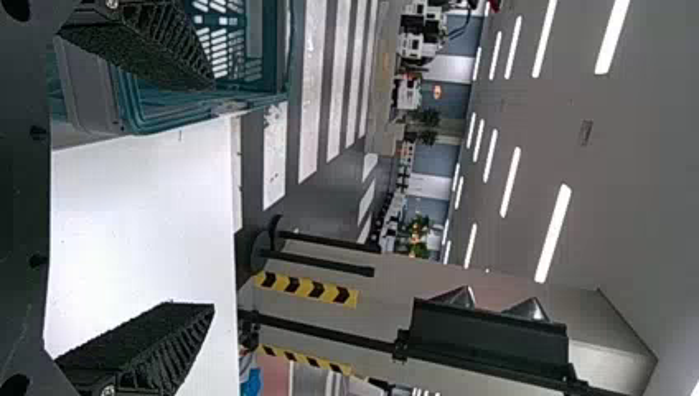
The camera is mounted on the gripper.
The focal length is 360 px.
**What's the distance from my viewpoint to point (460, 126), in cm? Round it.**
1357 cm

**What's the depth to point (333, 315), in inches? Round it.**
105 in

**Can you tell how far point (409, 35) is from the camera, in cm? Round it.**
841 cm

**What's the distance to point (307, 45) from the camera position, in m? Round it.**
3.04 m

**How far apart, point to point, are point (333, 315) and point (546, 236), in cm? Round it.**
293 cm

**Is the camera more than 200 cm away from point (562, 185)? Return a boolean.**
True

